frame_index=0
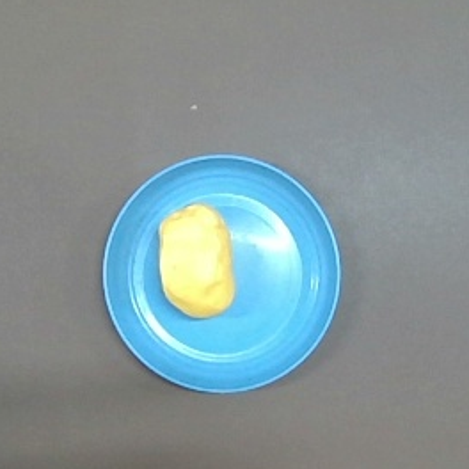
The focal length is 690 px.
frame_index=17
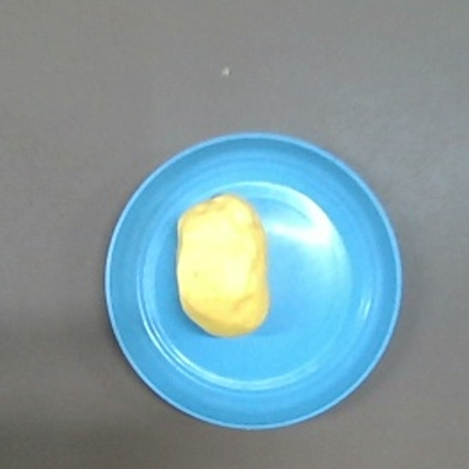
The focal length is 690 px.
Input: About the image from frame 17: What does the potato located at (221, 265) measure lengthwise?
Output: close to 9.0 centimetres
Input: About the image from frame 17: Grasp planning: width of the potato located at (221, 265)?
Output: Probably around 5.7 centimetres.
